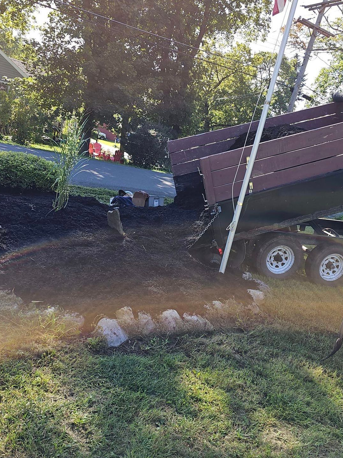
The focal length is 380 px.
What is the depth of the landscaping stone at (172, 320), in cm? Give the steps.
Endpoints: (159, 320), (182, 320)
Actual span ≈ 24.1 cm
Apparent span = 182 - 159 = 23 px
Distance = focal length · actual span / apparent span = 380 · 24.1 / 23 = 398.2 cm
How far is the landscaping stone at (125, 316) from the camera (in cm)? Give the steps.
Endpoints: (115, 316), (133, 316)
Actual span ≈ 18.2 cm
Apparent span = 133 - 115 = 18 px
Distance = focal length · actual span / apparent span = 380 · 18.2 / 18 = 384.2 cm
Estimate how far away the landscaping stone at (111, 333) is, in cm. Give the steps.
Endpoints: (100, 319), (119, 345)
Actual span ≈ 30.3 cm
Apparent span = √((119 - 100)² + (345 - 319)²) = 32 px
Distance = focal length · actual span / apparent span = 380 · 30.3 / 32 = 359.8 cm
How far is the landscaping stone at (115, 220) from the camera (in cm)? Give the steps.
Endpoints: (115, 208), (121, 235)
Actual span ≈ 37.4 cm
Apparent span = √((121 - 115)² + (235 - 208)²) = 28 px
Distance = focal length · actual span / apparent span = 380 · 37.4 / 28 = 507.6 cm
